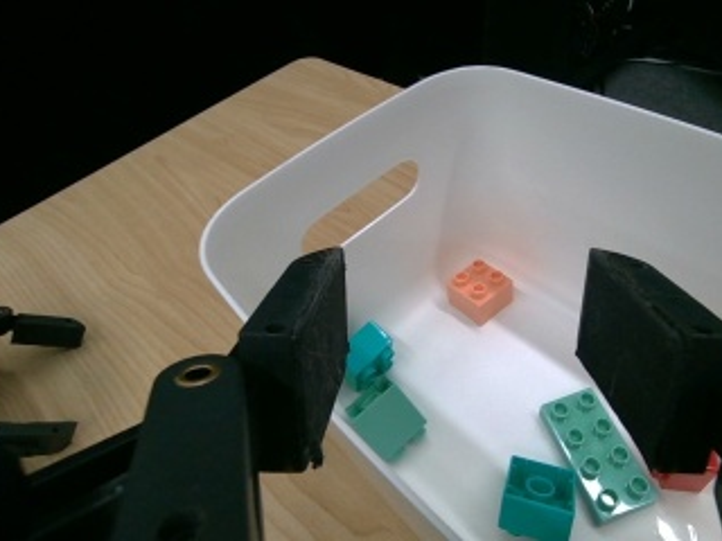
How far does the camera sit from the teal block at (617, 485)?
about 24.0 cm
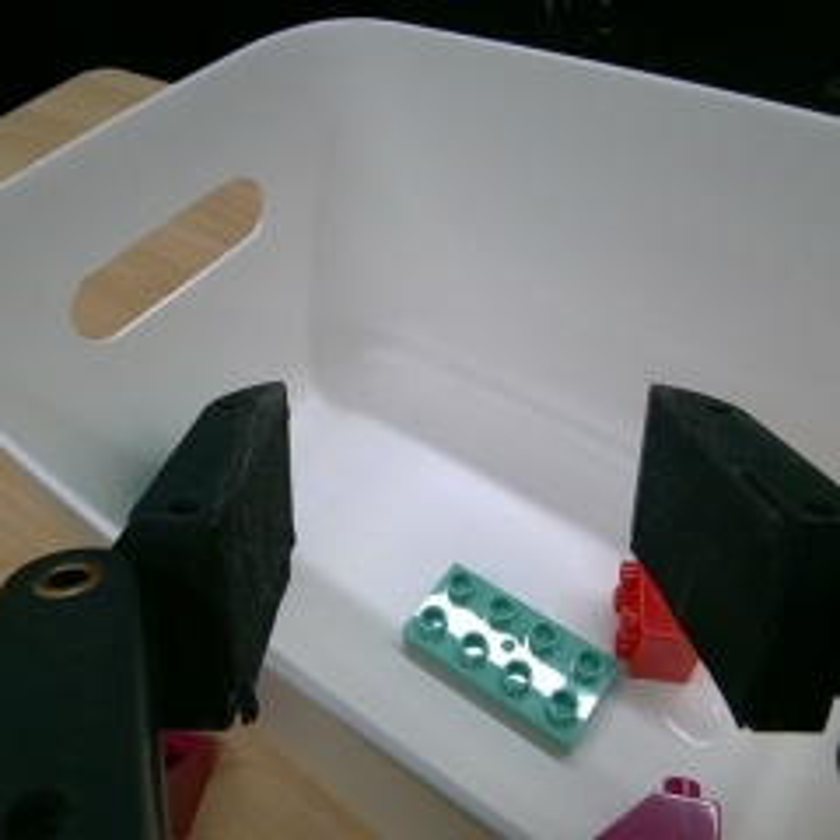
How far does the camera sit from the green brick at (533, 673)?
about 24.2 cm
